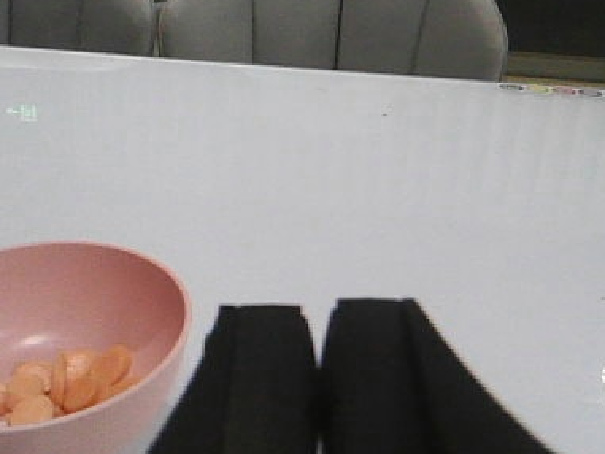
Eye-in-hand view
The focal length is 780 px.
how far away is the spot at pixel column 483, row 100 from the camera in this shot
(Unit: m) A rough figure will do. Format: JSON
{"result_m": 0.84}

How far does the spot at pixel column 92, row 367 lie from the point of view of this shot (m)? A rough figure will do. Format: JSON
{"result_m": 0.40}

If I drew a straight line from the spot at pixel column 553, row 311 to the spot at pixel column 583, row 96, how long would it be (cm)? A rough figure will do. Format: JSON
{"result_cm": 45}

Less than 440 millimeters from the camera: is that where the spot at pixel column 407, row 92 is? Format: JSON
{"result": false}

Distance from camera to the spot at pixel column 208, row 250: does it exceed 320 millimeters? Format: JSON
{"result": true}

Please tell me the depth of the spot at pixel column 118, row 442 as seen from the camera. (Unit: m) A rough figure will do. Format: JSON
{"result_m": 0.33}

